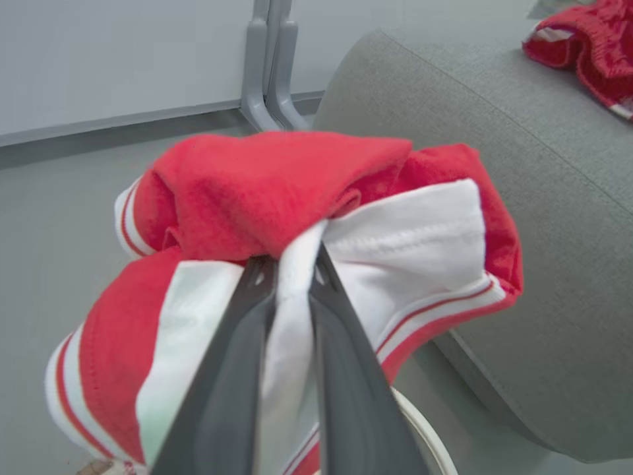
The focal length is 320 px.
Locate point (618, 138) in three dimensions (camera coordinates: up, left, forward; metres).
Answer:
(0.090, -0.273, 0.308)

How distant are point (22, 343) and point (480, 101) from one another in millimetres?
604

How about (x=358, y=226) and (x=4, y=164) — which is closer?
(x=358, y=226)

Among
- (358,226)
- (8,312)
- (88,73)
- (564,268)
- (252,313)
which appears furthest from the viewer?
(88,73)

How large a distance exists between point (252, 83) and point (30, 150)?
0.447m

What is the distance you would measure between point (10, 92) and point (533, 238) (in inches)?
27.11

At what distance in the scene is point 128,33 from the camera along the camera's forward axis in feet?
1.485

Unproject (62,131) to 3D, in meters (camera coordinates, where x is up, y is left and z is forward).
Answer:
(0.181, 0.433, 0.495)

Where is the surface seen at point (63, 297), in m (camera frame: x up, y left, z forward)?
(-0.084, 0.350, 0.409)

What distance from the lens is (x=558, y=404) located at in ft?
1.104

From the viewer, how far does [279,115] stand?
68.7cm

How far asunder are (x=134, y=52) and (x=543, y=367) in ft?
2.238

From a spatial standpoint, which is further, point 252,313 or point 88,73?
point 88,73

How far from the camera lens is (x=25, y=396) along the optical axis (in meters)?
0.336

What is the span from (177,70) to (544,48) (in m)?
0.534

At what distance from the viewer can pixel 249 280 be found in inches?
3.25

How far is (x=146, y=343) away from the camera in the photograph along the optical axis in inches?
3.33

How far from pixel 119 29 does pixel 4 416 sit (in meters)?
0.537

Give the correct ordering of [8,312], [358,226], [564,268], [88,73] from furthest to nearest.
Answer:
[88,73] → [8,312] → [564,268] → [358,226]

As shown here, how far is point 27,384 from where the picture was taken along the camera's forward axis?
34.3 centimetres

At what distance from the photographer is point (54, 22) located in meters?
0.385

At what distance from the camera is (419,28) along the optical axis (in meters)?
0.402

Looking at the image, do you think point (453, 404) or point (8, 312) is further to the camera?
point (453, 404)
